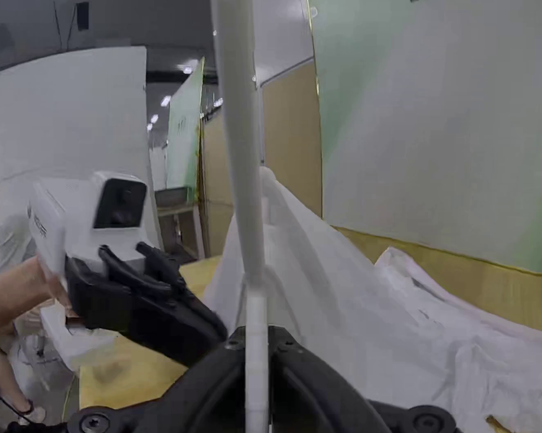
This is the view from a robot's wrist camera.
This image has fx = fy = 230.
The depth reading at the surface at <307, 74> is 0.816 metres.
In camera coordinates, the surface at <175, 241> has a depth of 2.865 metres.
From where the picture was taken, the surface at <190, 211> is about 2.100 metres away.
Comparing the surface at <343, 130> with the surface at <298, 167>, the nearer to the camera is the surface at <343, 130>.
